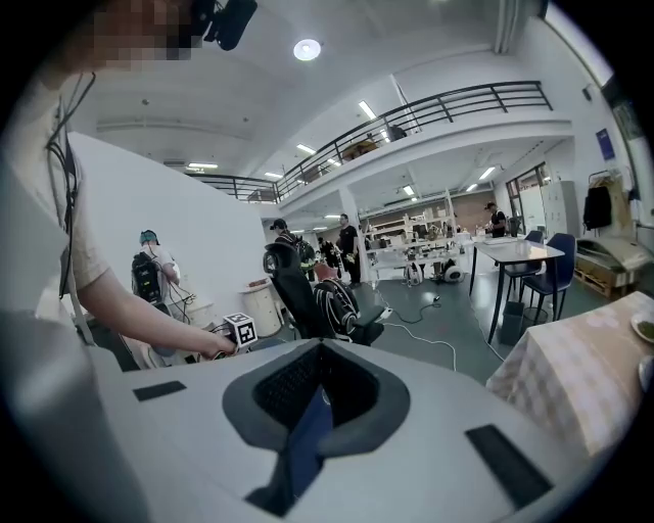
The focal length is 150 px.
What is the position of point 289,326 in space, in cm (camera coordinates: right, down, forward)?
(-49.5, 93.8, 220.8)

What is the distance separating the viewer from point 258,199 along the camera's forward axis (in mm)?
4508

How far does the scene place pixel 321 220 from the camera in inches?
215.86

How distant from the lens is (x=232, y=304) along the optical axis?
77.42 inches

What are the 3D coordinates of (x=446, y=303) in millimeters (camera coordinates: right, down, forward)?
(1654, 531, 1705)

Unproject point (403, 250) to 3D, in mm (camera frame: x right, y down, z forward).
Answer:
(1842, -310, 3277)

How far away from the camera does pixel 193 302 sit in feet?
4.942

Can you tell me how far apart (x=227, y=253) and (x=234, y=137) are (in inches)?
188.16

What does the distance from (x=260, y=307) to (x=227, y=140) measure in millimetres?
5743

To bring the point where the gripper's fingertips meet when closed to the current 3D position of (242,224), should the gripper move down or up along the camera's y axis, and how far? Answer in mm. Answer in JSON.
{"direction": "up", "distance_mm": 725}

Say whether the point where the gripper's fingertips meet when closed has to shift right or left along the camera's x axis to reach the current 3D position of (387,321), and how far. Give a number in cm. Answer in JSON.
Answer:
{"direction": "right", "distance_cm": 82.3}

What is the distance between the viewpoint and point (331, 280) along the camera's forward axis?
1.060 metres

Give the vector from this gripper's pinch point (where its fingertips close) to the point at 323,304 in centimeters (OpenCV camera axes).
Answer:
(1.3, 21.6, 89.1)

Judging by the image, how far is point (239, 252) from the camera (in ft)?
7.315

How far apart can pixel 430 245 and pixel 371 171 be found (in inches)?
81.26

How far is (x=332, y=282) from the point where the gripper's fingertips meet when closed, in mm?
940

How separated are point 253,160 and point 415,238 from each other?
614.5cm

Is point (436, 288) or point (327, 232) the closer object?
point (436, 288)

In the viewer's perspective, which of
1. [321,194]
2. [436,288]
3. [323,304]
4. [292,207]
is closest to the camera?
[323,304]

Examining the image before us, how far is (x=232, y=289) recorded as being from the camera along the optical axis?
79.45 inches

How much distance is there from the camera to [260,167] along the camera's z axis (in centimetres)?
506.4

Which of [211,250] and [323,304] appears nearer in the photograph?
[323,304]

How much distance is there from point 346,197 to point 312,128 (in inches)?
121.67

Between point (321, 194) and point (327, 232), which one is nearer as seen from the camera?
point (321, 194)

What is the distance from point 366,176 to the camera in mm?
2967

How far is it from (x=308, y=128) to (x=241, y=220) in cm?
411.2

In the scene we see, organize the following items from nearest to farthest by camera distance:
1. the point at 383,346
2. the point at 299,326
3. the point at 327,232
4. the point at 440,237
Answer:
the point at 299,326 < the point at 383,346 < the point at 440,237 < the point at 327,232
